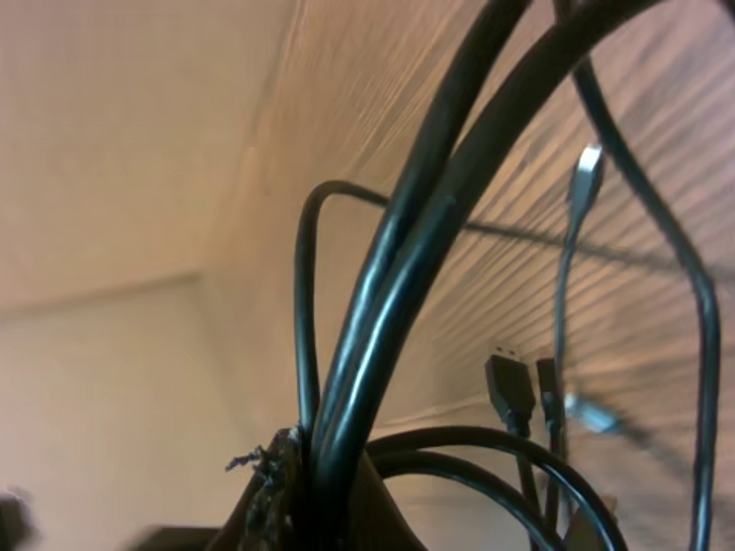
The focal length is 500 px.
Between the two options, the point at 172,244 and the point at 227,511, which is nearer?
the point at 172,244

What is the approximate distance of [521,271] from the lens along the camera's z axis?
0.305 metres

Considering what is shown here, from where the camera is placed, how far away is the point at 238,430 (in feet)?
3.141

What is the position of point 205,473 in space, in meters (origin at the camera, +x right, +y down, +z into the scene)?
(-0.301, 0.368, 0.900)

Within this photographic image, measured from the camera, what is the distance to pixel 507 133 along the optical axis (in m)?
0.067

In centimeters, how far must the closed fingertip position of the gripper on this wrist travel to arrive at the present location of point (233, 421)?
93.7

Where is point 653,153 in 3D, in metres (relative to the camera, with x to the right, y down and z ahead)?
(0.125, -0.054, 0.228)

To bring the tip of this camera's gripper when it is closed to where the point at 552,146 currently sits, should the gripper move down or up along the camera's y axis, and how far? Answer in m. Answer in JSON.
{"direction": "up", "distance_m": 0.102}

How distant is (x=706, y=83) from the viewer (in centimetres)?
20.5

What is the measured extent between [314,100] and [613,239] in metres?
0.292

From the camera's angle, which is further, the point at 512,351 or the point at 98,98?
the point at 98,98

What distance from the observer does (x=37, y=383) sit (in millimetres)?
834

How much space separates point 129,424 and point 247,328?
1.041 ft

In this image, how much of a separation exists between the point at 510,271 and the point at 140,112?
1.315 feet

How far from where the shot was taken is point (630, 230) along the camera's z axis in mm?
245

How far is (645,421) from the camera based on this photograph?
0.264 meters

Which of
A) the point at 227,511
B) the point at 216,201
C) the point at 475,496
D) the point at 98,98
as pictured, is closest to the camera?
the point at 475,496

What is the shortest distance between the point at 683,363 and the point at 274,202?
43.7 cm

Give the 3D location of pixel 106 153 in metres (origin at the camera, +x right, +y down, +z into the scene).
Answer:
(-0.288, -0.134, 0.523)

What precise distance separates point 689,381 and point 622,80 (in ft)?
0.465

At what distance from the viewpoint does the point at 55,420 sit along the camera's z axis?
0.827m

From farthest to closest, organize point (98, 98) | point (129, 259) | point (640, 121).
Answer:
point (129, 259) → point (98, 98) → point (640, 121)

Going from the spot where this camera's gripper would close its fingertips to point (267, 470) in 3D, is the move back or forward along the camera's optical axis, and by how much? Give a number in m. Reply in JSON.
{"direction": "back", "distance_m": 0.021}

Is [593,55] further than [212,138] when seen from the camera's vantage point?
No

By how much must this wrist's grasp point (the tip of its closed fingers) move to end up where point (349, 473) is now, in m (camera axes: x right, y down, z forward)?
(0.005, -0.006, -0.024)

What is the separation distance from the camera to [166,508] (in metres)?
0.849

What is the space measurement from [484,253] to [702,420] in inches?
5.57
